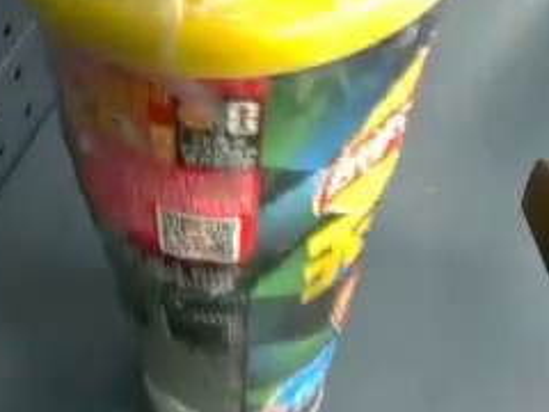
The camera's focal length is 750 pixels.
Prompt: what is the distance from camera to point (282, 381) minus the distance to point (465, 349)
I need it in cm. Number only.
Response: -8.6

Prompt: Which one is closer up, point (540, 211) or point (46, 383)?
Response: point (540, 211)

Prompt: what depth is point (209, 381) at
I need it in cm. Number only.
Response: 19.6

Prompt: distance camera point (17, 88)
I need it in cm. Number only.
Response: 31.4

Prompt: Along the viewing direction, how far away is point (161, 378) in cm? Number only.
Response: 21.4

